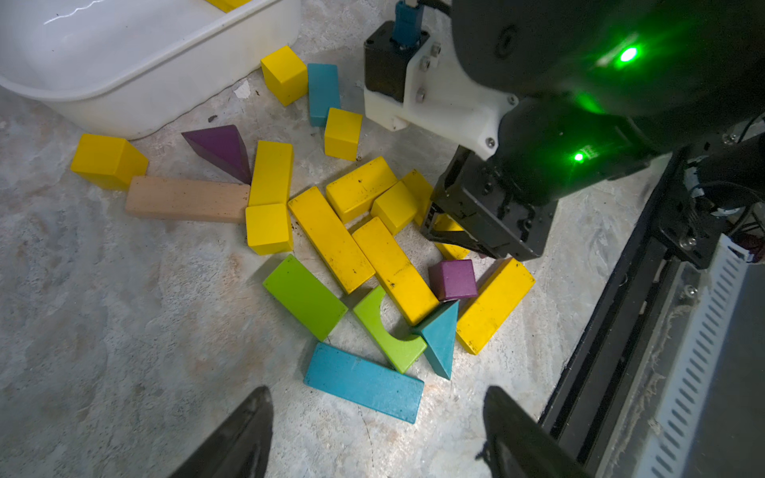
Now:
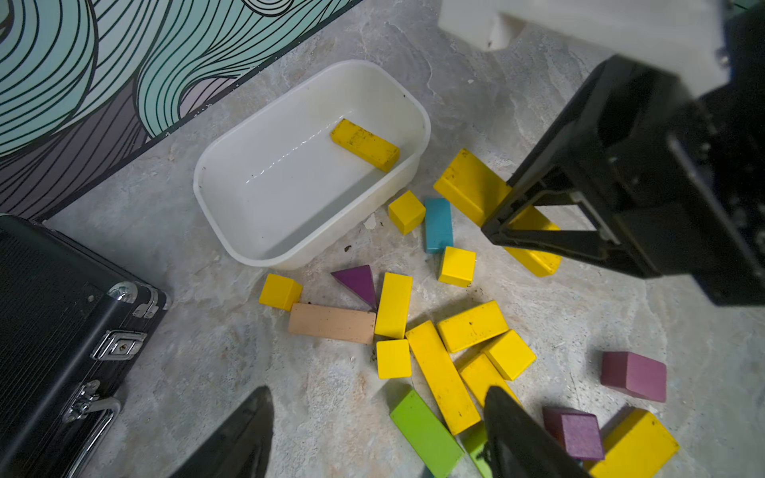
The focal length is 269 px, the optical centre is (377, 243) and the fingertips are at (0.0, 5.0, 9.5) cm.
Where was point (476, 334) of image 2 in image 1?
[366, 190]
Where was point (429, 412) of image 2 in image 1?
[312, 274]
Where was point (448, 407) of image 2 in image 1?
[342, 267]
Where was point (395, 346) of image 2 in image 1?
[269, 209]
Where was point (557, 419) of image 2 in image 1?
[439, 268]
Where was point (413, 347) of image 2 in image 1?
[296, 216]
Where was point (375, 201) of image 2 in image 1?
[244, 53]
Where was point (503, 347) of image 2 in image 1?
[391, 199]
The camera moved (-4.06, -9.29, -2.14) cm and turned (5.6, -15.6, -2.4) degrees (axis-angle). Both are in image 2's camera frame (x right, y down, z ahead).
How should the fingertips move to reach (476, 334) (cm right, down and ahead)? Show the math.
In image 1: (366, 190)
Lens distortion: small, but non-square pixels can throw off triangulation
Depth ≈ 24.7 cm
Right of the camera ≈ 9.0 cm
Down from the camera ≈ 7.8 cm
From the fingertips = (right, down, depth) − fingertips = (9.0, 7.8, 24.7) − (0.0, 5.0, 9.5) = (9.0, 2.8, 15.2) cm
Between the fingers? no
